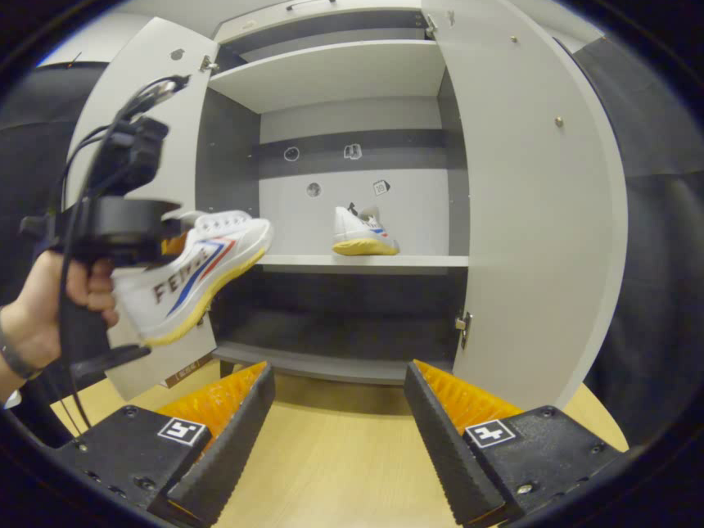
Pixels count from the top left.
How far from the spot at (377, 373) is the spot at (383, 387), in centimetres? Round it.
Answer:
16 cm.
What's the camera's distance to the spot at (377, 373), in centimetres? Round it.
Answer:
37 cm.
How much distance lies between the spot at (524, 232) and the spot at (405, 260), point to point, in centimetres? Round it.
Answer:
19 cm.
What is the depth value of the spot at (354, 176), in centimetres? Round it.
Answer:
61 cm.
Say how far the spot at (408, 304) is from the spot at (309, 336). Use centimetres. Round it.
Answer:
25 cm.
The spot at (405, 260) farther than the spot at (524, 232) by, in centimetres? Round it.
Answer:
17 cm.
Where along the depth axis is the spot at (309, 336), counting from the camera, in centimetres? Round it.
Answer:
50 cm.
